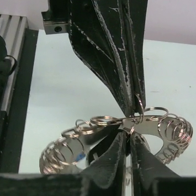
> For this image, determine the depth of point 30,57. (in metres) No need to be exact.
0.61 metres
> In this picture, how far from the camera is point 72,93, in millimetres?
538 millimetres
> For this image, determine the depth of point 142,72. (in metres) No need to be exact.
0.15 metres
